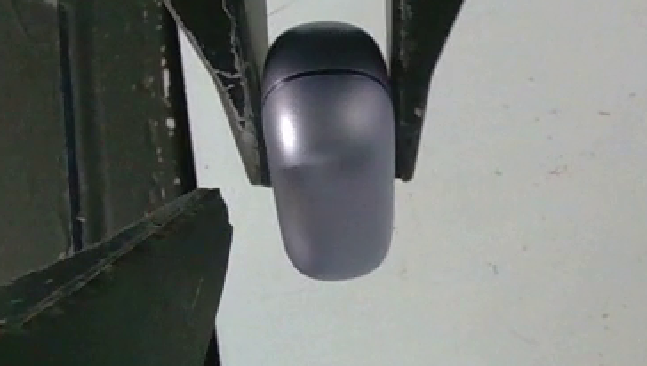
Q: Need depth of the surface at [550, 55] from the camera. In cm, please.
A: 38.8 centimeters
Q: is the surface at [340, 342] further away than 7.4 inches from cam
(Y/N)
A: Y
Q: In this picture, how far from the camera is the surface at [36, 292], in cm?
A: 10.0 centimeters
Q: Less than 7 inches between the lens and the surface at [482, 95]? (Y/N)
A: N
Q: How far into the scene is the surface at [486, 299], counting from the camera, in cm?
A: 37.6 centimeters
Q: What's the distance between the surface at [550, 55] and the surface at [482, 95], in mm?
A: 42 millimeters
